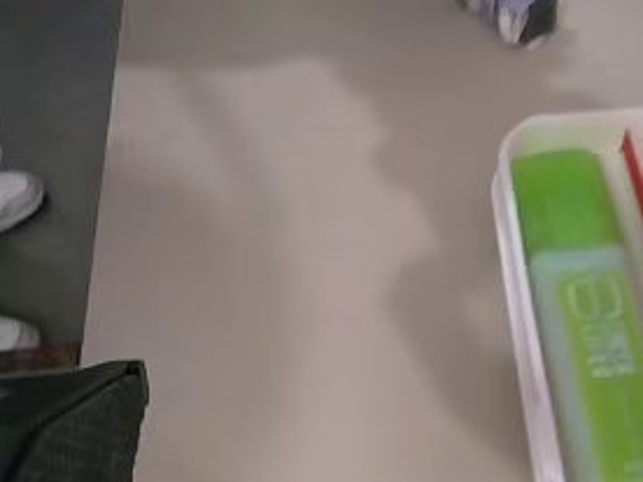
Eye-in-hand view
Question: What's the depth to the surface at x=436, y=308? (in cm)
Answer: 24.5 centimeters

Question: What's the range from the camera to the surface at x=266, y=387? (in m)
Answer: 0.237 meters

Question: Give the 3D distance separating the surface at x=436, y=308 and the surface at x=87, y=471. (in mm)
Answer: 169 millimeters

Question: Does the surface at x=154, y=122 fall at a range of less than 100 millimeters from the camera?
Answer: nope

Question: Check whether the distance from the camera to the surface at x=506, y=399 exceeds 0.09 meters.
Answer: yep

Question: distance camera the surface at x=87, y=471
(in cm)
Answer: 8.4 centimeters

